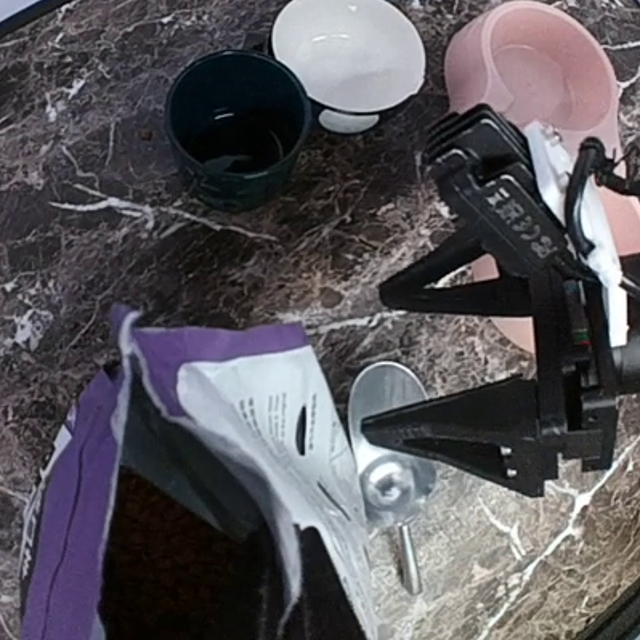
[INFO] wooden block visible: Nope
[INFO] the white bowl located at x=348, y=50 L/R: right
